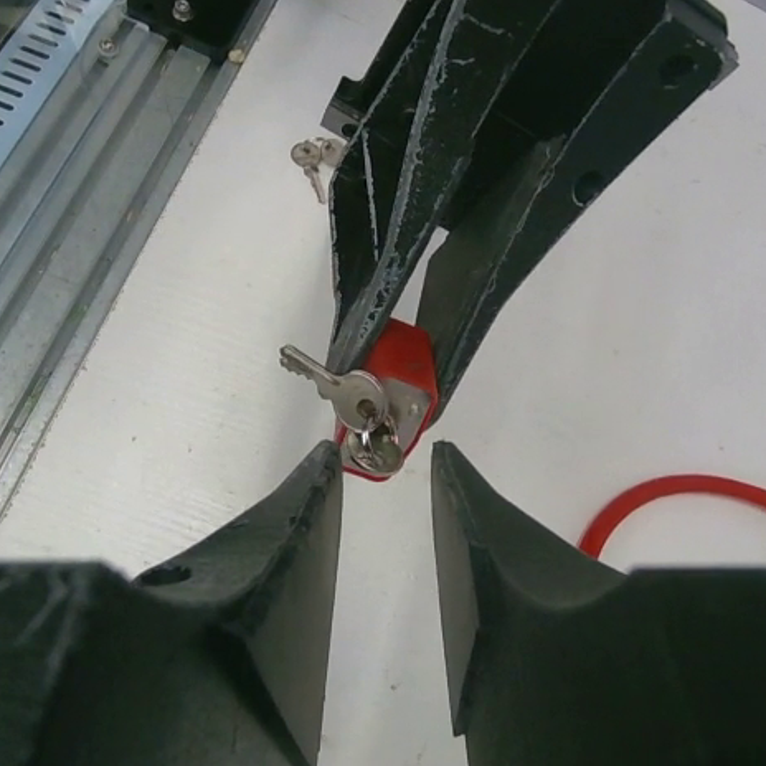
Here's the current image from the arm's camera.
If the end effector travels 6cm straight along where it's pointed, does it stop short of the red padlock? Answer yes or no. No.
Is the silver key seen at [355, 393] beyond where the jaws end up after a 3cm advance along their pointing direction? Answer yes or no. No.
